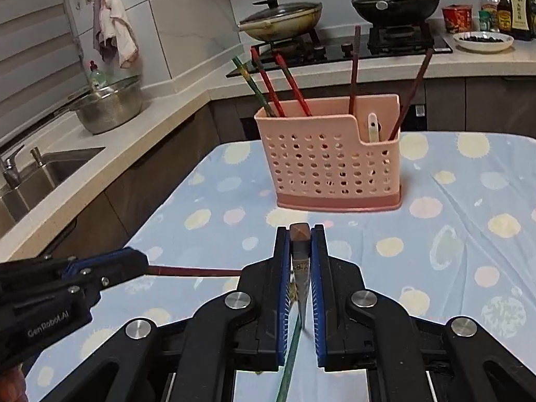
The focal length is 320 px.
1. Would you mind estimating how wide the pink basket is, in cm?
Around 18 cm
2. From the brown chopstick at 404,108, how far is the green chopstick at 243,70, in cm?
Around 22 cm
